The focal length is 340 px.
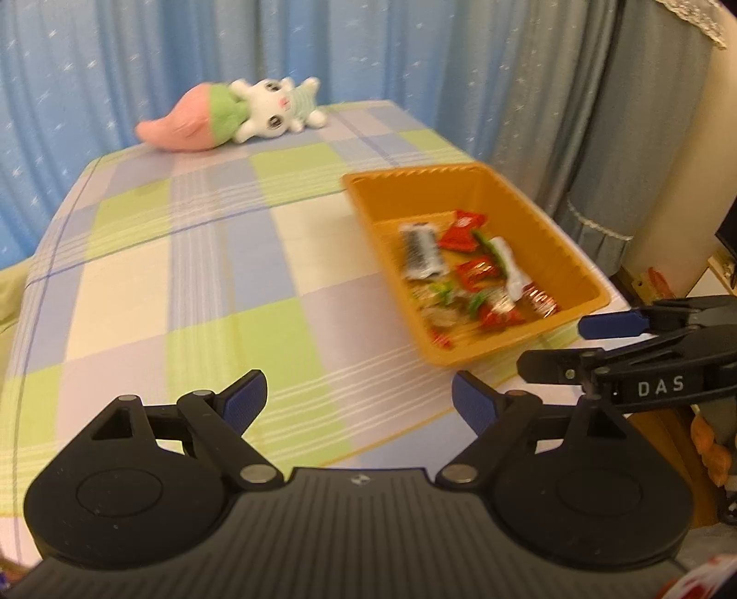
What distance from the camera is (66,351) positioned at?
288mm

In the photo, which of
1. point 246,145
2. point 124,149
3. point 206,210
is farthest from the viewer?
point 124,149

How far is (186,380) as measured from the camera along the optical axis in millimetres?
285

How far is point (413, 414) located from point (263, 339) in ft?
0.512

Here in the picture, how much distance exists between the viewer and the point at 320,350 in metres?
0.315

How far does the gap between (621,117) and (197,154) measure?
4.286ft

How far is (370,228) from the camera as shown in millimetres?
335

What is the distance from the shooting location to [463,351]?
0.791 ft

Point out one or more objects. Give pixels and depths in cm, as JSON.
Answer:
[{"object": "checked tablecloth", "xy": [184, 285], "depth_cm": 36.3}]

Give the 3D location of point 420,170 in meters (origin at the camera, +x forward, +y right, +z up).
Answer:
(0.421, 0.078, 0.157)

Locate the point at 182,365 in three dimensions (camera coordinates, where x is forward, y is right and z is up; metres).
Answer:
(0.295, -0.171, -0.071)

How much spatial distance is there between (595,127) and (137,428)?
58.12 inches

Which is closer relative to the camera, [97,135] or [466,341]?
[466,341]

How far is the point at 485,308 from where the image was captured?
0.322 m

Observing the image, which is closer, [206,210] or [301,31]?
[206,210]

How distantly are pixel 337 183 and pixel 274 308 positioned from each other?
0.817ft

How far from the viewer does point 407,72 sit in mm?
876

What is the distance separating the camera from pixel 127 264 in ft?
1.257
